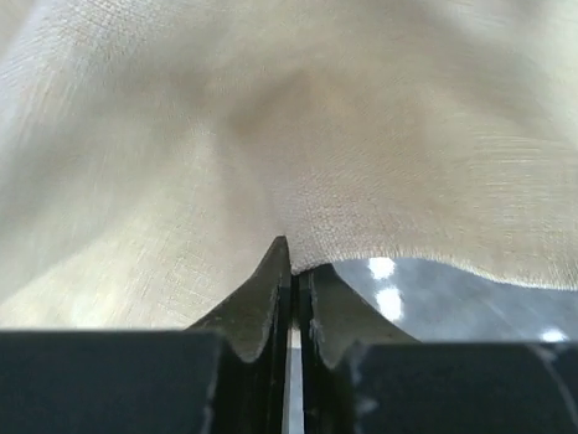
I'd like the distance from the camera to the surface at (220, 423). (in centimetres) 4.0cm.
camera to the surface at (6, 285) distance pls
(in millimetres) 219mm.
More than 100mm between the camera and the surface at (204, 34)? Yes.
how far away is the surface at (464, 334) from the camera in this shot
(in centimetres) 27.1cm.
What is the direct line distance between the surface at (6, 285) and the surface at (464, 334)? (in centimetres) 23.1cm.
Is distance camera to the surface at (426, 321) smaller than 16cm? No.
